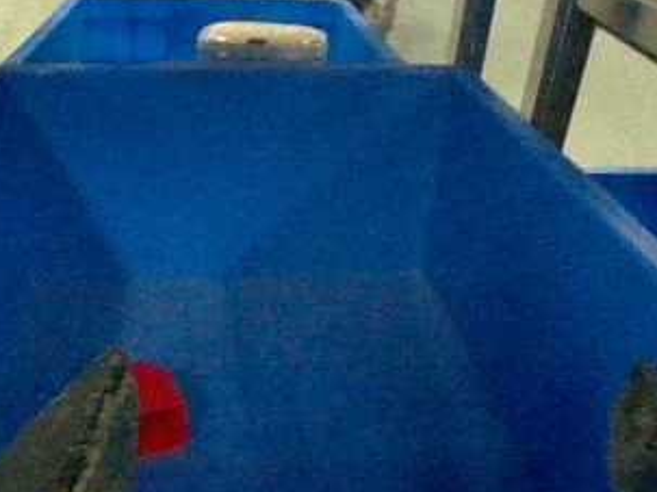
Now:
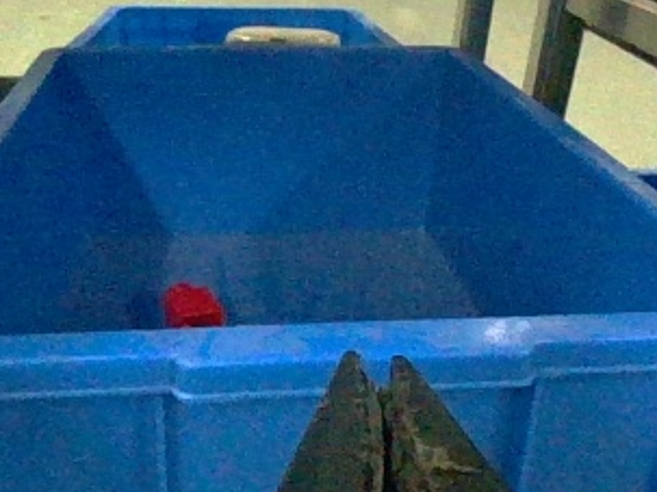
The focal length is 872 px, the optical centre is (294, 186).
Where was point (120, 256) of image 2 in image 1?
[69, 310]
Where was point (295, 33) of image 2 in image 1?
[278, 31]
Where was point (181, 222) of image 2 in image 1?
[141, 264]
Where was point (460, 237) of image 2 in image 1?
[464, 293]
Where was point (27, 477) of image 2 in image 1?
out of view
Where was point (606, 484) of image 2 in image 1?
out of view
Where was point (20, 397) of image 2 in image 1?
out of view
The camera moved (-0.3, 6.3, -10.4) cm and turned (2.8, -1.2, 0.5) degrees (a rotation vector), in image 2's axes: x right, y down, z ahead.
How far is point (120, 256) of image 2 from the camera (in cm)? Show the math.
Same point in image 1: (69, 310)
Lens distortion: small
Corrected for the turn = (69, 310) rotated by (-2.8, 1.2, -0.5) degrees = (88, 355)
Disparity in y = 355 - 256 = 99 px
Pixels from centre = 355 - 186 = 169 px
Depth = (focal length × move down - pixels from centre × move ahead) / disparity = (872 × 6.3 - 169 × (-10.4)) / 99 = (5493.6 - (-1757.6)) / 99 = 7251.2 / 99 = 73.2 cm
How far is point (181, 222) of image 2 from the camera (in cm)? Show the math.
Same point in image 1: (141, 264)
Lens distortion: small
Corrected for the turn = (141, 264) rotated by (-2.8, 1.2, -0.5) degrees = (160, 308)
Disparity in y = 308 - 222 = 86 px
Pixels from centre = 308 - 186 = 122 px
Depth = (focal length × move down - pixels from centre × move ahead) / disparity = (872 × 6.3 - 122 × (-10.4)) / 86 = (5493.6 - (-1268.8)) / 86 = 6762.4 / 86 = 78.6 cm
